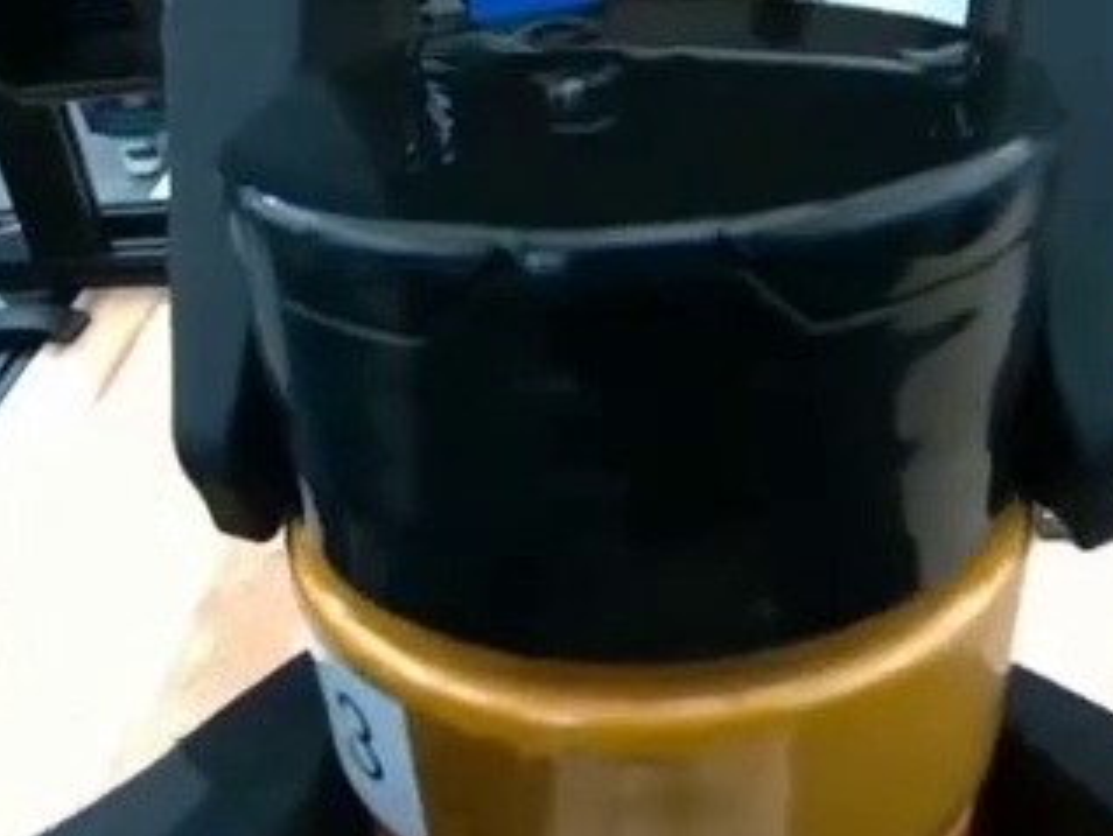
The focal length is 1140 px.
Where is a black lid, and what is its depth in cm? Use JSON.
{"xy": [635, 232], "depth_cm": 4.8}
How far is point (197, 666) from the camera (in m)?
0.410
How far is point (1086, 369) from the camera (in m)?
0.061
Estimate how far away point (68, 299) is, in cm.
63.6
